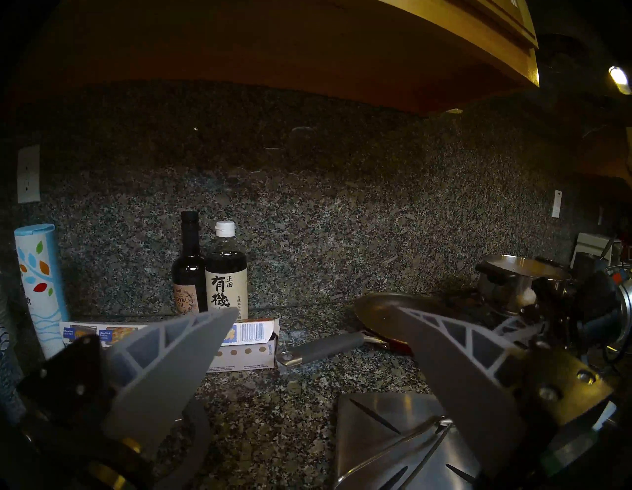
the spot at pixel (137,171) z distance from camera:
39 cm
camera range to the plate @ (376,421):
25 cm
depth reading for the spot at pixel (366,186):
53 cm
